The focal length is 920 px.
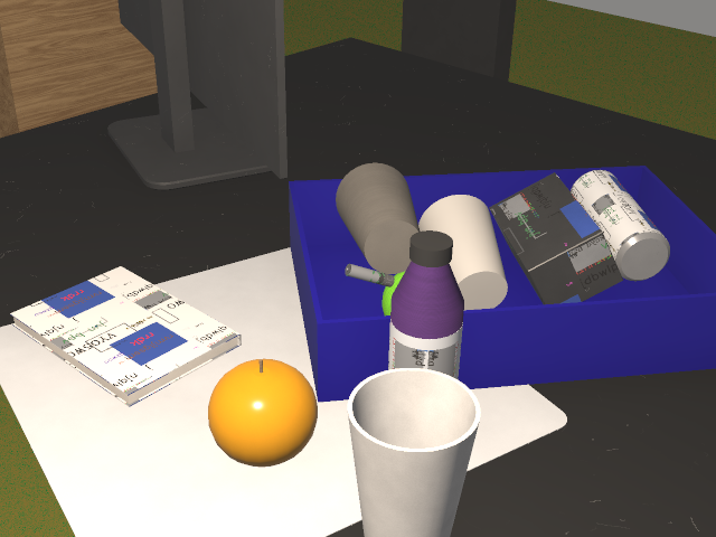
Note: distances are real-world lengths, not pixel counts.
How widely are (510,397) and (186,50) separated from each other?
59.7 cm

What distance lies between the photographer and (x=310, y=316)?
0.76 m

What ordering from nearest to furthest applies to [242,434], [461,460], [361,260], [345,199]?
[461,460]
[242,434]
[345,199]
[361,260]

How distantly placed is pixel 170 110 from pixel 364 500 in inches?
26.58

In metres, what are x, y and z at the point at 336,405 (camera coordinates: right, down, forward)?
(-0.017, 0.109, 0.735)

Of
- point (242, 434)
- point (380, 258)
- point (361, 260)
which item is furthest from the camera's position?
point (361, 260)

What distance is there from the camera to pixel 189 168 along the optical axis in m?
1.11

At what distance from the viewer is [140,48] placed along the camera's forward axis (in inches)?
94.94

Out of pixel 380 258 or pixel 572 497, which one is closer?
pixel 572 497

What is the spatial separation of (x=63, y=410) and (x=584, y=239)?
45.8 centimetres

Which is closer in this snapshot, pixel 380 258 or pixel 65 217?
pixel 380 258

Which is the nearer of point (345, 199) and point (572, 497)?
point (572, 497)

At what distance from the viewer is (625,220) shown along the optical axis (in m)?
0.85

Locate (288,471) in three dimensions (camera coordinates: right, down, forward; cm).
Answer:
(-5.0, 14.7, 66.9)

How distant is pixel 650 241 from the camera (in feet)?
2.71

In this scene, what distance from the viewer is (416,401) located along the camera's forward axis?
23.87 inches

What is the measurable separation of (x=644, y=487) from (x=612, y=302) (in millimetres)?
150

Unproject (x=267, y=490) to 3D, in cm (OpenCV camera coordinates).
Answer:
(-6.3, 15.6, 65.2)

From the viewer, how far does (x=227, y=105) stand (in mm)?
1004

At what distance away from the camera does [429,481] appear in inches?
21.49

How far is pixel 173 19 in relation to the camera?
1.07m

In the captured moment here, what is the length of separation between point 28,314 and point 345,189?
302 millimetres

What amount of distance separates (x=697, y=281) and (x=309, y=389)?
422mm
